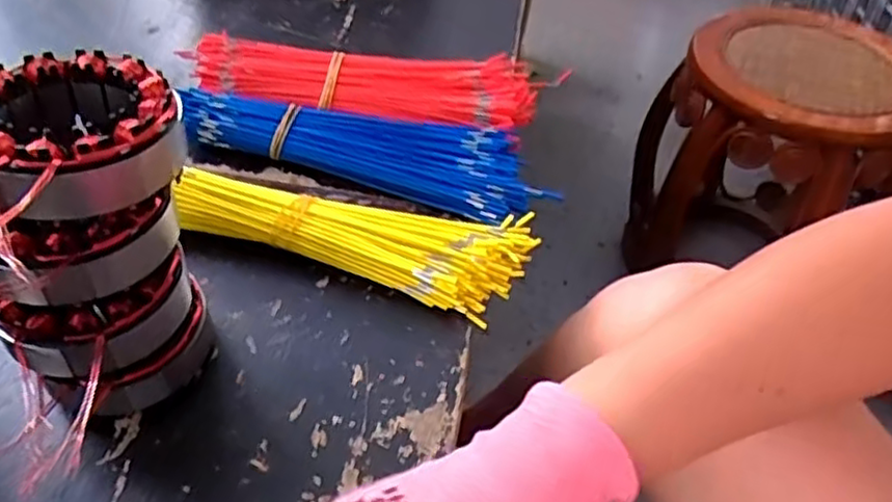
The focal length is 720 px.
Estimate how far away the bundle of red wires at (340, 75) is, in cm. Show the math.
Edges: (188, 58), (547, 85)
Actual span ≈ 27.4 cm
Span in pixels = sqrt((547 - 188)^2 + (85 - 58)^2) = 360 px
Depth = focal length * actual span / span in pixels = 720 * 27.4 / 360 = 54.8 cm
